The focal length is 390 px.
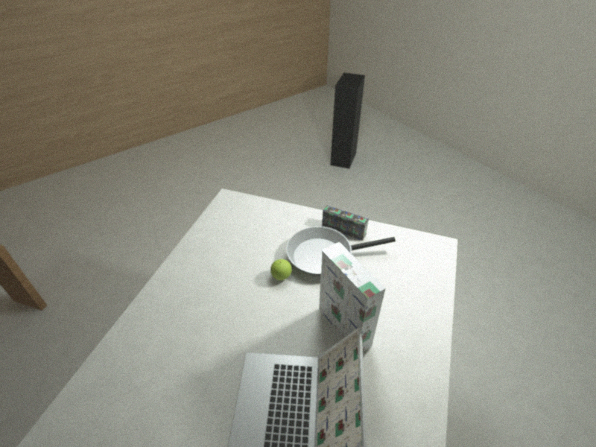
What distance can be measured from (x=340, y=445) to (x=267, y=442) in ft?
0.675

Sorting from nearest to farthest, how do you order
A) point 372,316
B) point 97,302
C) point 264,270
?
point 372,316 < point 264,270 < point 97,302

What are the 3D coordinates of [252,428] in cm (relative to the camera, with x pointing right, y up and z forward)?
(-11.9, -53.1, 101.0)

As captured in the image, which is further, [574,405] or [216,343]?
[574,405]

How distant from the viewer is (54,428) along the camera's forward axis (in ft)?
3.354

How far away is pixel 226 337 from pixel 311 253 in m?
0.447

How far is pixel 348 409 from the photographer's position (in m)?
0.921

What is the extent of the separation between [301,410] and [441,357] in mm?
450

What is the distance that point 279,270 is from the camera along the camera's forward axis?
4.398ft

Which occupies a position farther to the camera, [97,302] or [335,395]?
[97,302]

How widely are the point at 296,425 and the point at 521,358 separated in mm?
1669

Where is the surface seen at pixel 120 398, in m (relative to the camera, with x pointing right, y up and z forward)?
(-0.493, -0.485, 1.079)

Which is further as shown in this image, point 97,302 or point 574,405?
point 97,302

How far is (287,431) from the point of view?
1.003 meters

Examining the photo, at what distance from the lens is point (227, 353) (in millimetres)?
1178

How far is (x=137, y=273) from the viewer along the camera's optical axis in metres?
2.581

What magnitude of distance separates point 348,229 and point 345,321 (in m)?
0.468

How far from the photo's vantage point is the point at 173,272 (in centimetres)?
141.5

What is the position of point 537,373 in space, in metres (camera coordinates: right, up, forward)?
(1.272, -0.797, 2.064)

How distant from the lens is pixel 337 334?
122.5 cm

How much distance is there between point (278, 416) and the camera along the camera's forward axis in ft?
3.376

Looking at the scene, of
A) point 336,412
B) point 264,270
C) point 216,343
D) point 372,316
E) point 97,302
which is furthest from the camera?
point 97,302

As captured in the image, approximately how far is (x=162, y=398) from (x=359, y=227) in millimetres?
875
